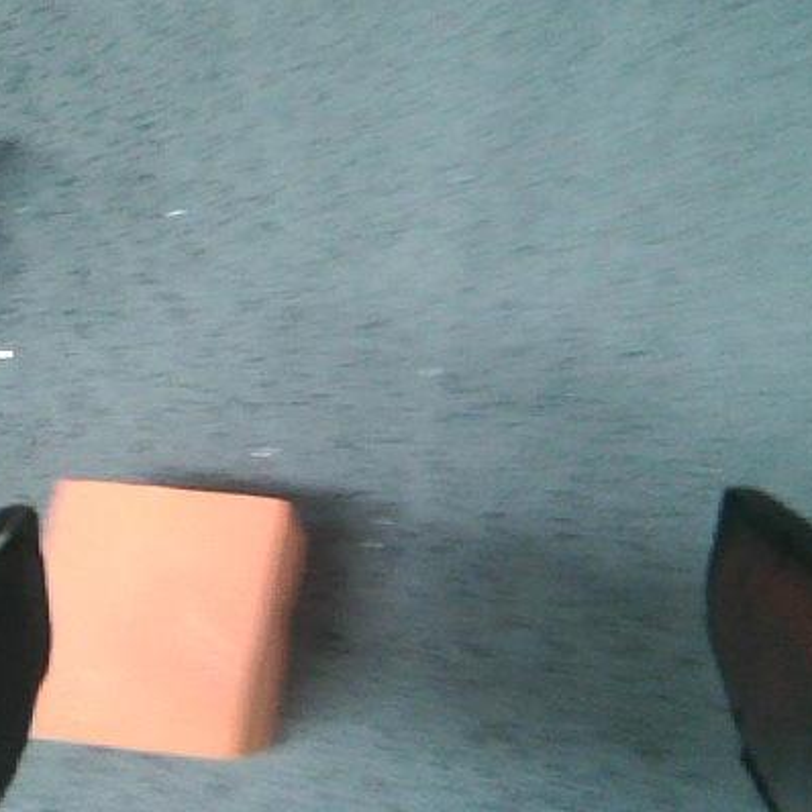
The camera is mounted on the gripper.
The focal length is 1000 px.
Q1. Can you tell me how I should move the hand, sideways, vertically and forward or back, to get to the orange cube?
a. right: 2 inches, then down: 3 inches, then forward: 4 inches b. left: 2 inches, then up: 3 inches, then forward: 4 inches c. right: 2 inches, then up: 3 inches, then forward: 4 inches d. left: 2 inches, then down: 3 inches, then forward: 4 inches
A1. d. left: 2 inches, then down: 3 inches, then forward: 4 inches

